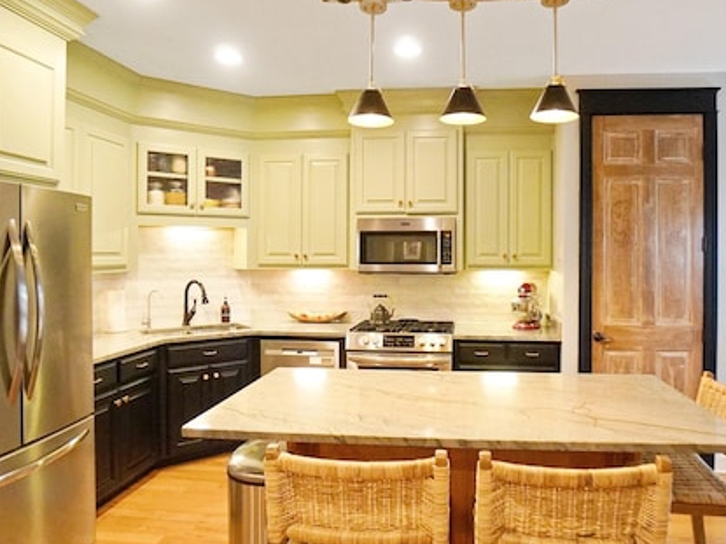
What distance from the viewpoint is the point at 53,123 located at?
3124 mm

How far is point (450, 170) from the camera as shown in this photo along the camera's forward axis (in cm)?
435

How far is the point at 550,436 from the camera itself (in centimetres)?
163

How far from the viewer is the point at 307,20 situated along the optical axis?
3.26m

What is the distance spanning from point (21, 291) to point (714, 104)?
3.98 meters

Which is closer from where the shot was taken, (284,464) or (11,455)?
(284,464)

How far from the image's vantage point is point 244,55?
383 centimetres

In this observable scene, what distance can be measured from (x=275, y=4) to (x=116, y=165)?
5.70 ft

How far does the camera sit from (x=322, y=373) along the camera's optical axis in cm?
264

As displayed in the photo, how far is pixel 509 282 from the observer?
461cm

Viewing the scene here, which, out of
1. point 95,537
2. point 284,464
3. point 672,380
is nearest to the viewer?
point 284,464

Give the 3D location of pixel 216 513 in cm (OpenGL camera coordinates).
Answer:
(-82, -137, -335)

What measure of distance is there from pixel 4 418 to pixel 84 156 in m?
2.00

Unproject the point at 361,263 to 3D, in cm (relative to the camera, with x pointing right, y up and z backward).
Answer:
(0, 6, -447)

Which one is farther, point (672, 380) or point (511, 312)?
point (511, 312)

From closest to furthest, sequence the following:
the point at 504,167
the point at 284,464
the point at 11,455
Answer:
1. the point at 284,464
2. the point at 11,455
3. the point at 504,167

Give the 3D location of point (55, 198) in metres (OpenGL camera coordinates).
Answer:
(-1.27, 0.30, -2.65)

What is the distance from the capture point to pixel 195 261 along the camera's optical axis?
4882 millimetres

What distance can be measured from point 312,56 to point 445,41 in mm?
867

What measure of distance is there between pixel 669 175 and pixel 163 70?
3.45m

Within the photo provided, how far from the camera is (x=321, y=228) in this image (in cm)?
466

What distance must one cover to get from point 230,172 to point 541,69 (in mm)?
2432

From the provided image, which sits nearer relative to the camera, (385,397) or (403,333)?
(385,397)
